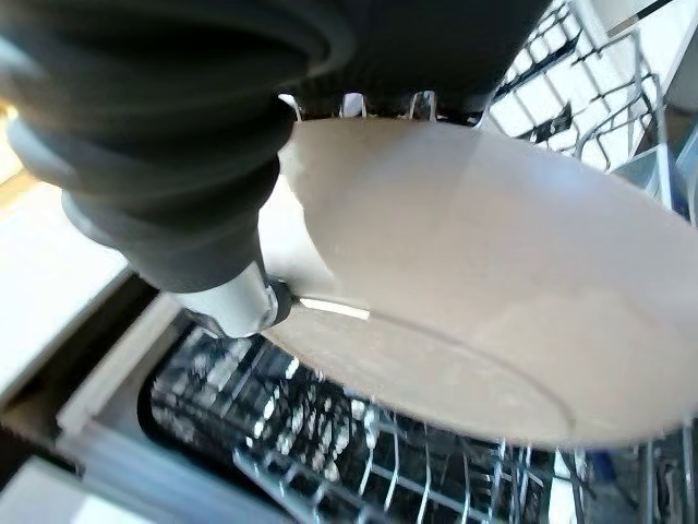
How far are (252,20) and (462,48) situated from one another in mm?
40

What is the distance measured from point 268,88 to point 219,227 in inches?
0.94

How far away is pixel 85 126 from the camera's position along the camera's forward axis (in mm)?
42

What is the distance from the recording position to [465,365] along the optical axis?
0.335 feet

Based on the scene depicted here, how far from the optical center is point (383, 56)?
0.210 ft

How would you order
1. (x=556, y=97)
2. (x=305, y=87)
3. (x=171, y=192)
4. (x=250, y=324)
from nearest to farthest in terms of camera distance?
(x=171, y=192) < (x=305, y=87) < (x=250, y=324) < (x=556, y=97)

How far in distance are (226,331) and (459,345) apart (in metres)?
0.065

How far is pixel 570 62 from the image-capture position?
13.64 inches

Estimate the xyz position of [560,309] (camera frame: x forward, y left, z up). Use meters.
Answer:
(0.078, -0.050, -0.007)

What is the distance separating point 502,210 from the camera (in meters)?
0.072

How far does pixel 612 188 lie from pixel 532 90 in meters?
0.405

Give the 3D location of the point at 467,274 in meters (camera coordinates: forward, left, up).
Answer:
(0.078, -0.030, 0.001)

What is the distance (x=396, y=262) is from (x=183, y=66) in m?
0.057

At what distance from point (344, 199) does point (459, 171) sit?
0.085 feet

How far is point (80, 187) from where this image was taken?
0.047 m

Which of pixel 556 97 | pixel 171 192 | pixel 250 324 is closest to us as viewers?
pixel 171 192

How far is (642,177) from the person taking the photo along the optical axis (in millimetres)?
261

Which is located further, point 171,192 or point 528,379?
point 528,379

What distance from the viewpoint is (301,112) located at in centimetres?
8.6

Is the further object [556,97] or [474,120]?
[556,97]

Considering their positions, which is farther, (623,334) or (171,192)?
(623,334)

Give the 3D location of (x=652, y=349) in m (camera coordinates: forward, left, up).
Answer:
(0.079, -0.073, -0.016)

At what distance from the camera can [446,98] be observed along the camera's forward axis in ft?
0.255
